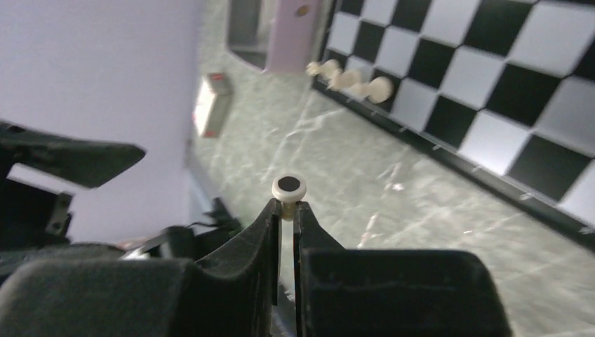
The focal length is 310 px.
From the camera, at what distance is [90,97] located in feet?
1.874

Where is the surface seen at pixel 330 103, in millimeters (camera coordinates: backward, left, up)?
(-330, -30, 69)

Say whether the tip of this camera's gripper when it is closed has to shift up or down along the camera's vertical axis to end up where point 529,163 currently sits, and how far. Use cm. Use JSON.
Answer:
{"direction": "up", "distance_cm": 2.1}

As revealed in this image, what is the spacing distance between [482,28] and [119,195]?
0.772 m

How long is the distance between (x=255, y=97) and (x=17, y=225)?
1.023 ft

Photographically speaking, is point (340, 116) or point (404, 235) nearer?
point (404, 235)

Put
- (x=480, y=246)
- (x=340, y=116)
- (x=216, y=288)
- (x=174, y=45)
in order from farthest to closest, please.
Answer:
(x=174, y=45) → (x=340, y=116) → (x=480, y=246) → (x=216, y=288)

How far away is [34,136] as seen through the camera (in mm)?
209

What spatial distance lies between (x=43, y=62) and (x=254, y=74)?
0.370 metres

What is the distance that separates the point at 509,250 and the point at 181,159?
708 millimetres

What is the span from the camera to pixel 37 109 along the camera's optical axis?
21.04 inches

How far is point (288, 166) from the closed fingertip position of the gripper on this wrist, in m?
0.264

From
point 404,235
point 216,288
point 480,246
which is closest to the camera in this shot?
point 216,288

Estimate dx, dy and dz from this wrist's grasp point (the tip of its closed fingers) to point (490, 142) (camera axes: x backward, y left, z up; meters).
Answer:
(-0.045, -0.126, 0.034)

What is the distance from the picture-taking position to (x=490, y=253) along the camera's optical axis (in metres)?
0.220

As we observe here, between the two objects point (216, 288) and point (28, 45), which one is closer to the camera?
point (216, 288)

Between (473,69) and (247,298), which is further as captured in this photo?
(473,69)

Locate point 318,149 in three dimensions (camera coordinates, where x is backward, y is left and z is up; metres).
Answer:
(-0.358, -0.018, 0.020)

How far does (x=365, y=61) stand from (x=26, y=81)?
57.5cm

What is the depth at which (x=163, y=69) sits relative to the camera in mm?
615

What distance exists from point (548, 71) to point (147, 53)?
0.626 meters

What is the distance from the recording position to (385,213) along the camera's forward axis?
0.291 meters

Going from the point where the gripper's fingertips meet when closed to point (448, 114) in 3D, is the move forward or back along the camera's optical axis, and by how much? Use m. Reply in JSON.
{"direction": "forward", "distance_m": 0.064}

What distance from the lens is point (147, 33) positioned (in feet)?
1.857

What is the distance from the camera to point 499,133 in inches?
7.47

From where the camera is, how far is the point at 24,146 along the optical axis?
7.99 inches

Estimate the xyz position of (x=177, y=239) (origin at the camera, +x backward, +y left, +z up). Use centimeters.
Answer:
(-48.4, 20.1, -11.5)
